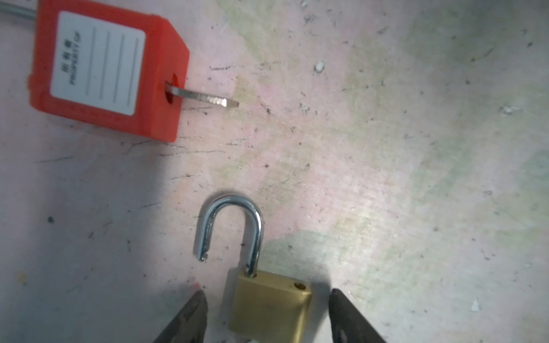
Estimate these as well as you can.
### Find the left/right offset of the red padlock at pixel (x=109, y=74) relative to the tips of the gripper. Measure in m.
Roughly 0.054 meters to the left.

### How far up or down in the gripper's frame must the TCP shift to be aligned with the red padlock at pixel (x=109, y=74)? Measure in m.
The TCP, moving up or down in the end effector's frame to center on the red padlock at pixel (x=109, y=74), needs to go 0.091 meters up.

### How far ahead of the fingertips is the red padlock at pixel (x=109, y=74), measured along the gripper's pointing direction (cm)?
It's 1.7 centimeters.

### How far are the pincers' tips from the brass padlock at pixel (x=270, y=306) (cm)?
Around 0.7 centimeters to the brass padlock at pixel (x=270, y=306).

